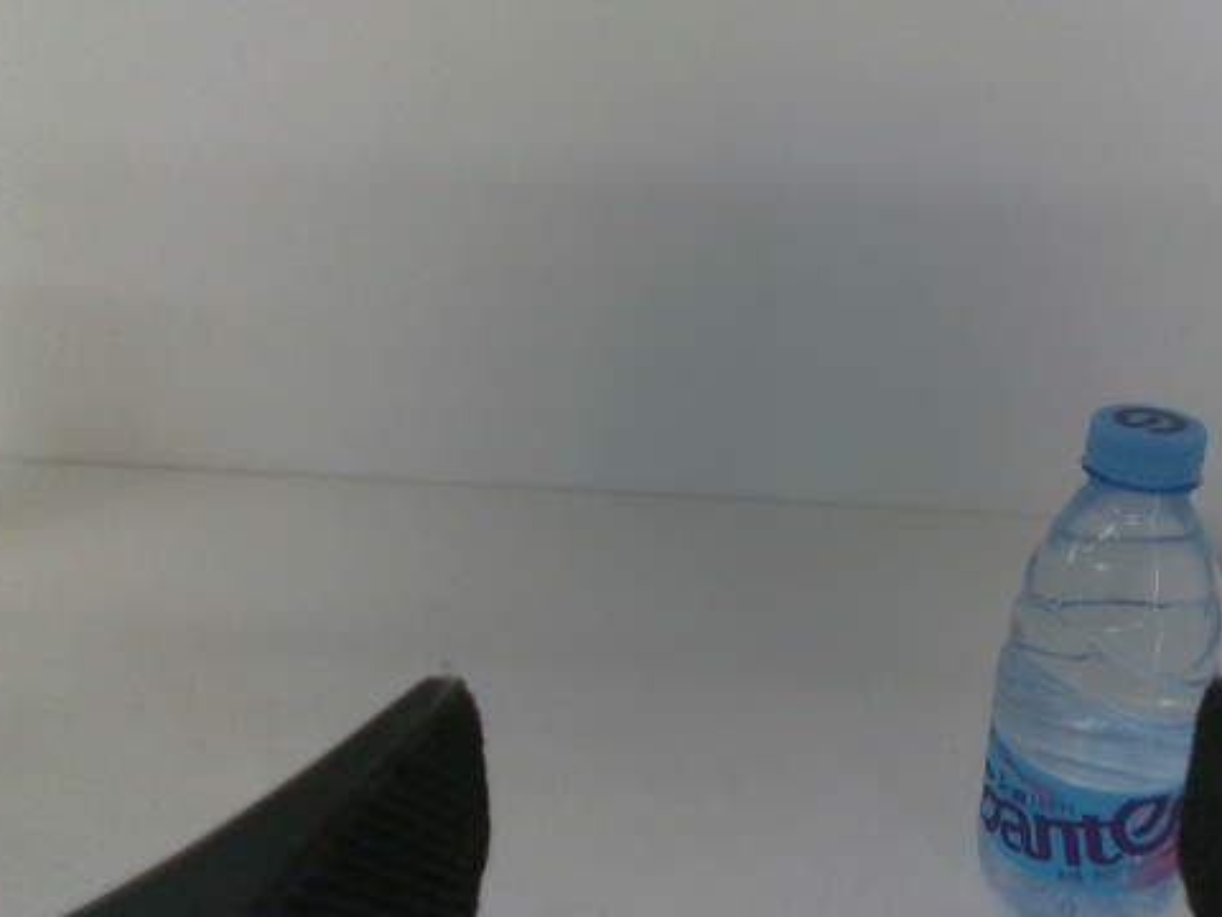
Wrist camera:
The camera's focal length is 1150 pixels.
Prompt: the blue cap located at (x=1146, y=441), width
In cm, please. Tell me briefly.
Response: Side to side, the width of the blue cap located at (x=1146, y=441) is about 3.0 centimetres.

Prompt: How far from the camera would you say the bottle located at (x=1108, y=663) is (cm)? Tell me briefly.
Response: Looking through the camera, the bottle located at (x=1108, y=663) is about 32.6 centimetres away.

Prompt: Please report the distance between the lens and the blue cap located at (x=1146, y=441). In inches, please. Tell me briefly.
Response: From the viewpoint of this photo, the blue cap located at (x=1146, y=441) is 12.2 inches away.

